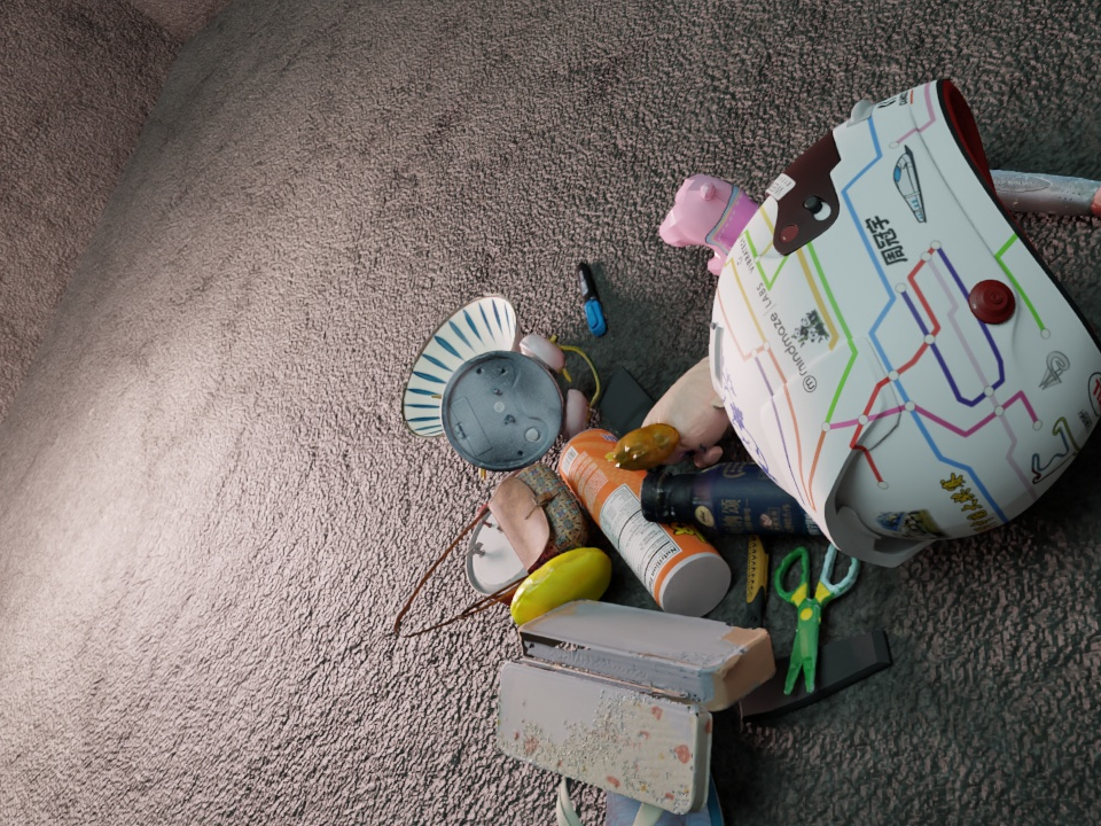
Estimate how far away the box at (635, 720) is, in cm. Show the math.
Edge pixels: (523, 625), (745, 696)
Real span across the view ≈ 17.2 cm
Apparent span = √((745 − 523)² + (696 − 625)²) = 233 px
Focal length ≈ 1050 px
Distance = focal length × real span / apparent span = 1050 × 17.2 / 233 = 77.5 cm
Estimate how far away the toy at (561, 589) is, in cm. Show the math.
Edge pixels: (511, 601), (611, 568)
Real span across the view ≈ 9.0 cm
Apparent span = √((611 − 511)² + (601 − 568)²) = 105 px
Distance = focal length × real span / apparent span = 1050 × 9.0 / 105 = 90.0 cm
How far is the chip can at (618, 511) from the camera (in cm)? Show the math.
Edge pixels: (571, 438), (713, 608)
Real span across the view ≈ 18.9 cm
Apparent span = √((713 − 571)² + (608 − 438)²) = 222 px
Distance = focal length × real span / apparent span = 1050 × 18.9 / 222 = 89.4 cm
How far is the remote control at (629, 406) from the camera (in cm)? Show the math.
Edge pixels: (630, 373), (599, 426)
Real span across the view ≈ 5.8 cm
Apparent span = √((630 − 599)² + (426 − 373)²) = 61 px
Distance = focal length × real span / apparent span = 1050 × 5.8 / 61 = 99.8 cm
